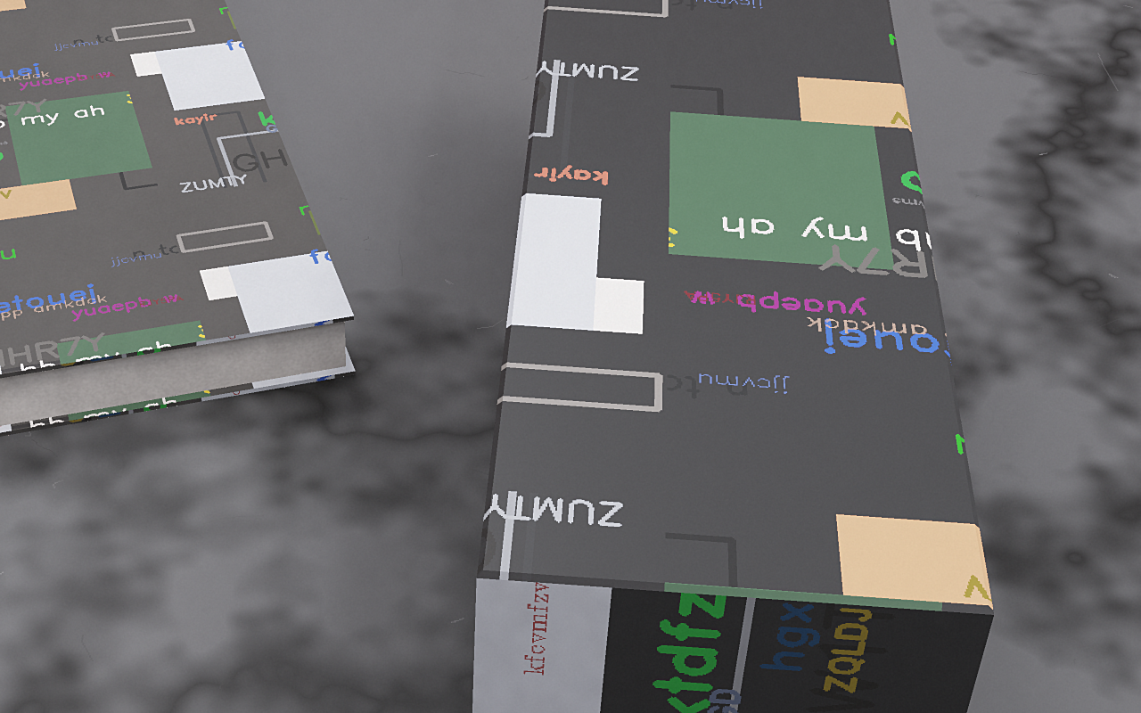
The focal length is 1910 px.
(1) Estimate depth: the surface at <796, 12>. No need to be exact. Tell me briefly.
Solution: The z-distance from the camera to the surface at <796, 12> is 381 mm.
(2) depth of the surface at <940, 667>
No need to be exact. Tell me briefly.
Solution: Relative to the camera, the surface at <940, 667> sits at a depth of 263 mm.
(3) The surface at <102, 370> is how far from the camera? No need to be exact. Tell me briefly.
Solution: In this image, the depth of the surface at <102, 370> is roughly 379 mm.
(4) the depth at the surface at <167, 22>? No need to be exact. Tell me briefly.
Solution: The distance between the lens and the surface at <167, 22> is 476 mm.
